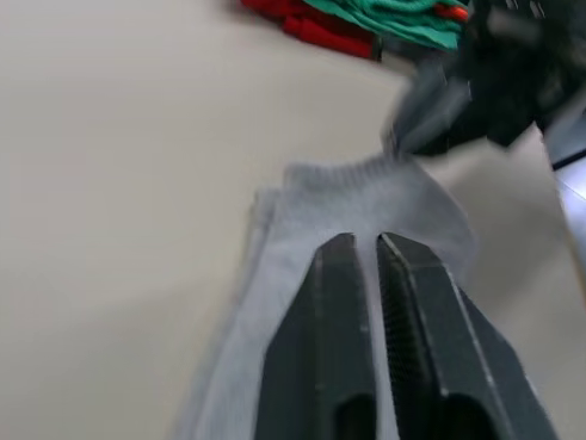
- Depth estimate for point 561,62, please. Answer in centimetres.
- 18.0cm
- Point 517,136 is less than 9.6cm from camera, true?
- no
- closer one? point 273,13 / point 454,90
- point 454,90
